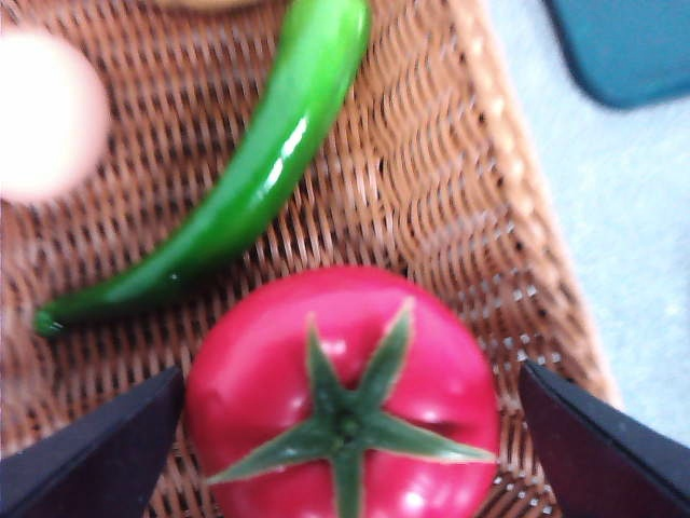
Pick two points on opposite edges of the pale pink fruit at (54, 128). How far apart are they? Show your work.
Physical span ~ 5.3 cm
Endpoints: (54, 36), (54, 200)
Apparent span = 200 - 36 = 164 px
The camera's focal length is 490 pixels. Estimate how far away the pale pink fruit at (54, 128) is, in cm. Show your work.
Distance = focal length * physical span / apparent span = 490 * 5.3 / 164 = 15.8 cm
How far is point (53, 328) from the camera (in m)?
0.167
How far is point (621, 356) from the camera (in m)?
0.206
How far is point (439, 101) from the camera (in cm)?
16.7
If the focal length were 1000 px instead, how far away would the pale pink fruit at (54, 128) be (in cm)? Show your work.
Distance = focal length * physical span / apparent span = 1000 * 5.3 / 164 = 32.3 cm
